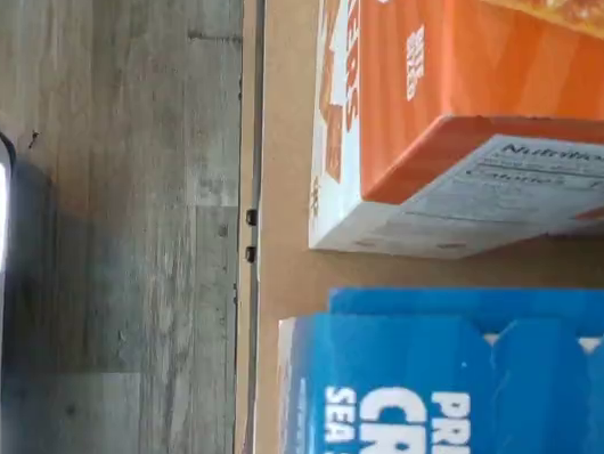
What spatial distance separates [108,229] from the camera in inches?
39.82

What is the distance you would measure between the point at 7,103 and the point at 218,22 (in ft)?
1.093

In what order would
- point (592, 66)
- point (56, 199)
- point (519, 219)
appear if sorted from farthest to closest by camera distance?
point (56, 199) → point (519, 219) → point (592, 66)

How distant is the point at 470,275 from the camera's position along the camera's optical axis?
0.324 metres

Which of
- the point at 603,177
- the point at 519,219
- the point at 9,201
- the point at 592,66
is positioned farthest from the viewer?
the point at 9,201

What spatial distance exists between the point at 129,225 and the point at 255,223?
689 millimetres

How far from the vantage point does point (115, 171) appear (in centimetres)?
102.4

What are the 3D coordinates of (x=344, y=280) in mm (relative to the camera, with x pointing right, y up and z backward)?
(20, -25, -322)

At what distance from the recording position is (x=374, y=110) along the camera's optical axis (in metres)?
0.178

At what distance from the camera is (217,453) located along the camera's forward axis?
3.219 ft

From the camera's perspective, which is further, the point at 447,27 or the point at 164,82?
the point at 164,82

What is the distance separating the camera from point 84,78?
1039 millimetres

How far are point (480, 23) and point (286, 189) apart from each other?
0.690ft

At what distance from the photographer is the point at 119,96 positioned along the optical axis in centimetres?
104.1

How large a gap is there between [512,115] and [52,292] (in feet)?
3.159

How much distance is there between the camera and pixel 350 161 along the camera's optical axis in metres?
0.213

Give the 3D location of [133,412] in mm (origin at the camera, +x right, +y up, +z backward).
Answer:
(-239, -264, -978)

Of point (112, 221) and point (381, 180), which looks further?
point (112, 221)

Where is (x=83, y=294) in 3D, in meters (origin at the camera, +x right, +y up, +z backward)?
(-0.314, -0.098, -0.995)

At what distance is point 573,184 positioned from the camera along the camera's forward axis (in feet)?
0.516

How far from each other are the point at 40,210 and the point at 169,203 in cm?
18.2

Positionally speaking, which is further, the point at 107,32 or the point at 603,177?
the point at 107,32

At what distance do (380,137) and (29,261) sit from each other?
0.921 metres
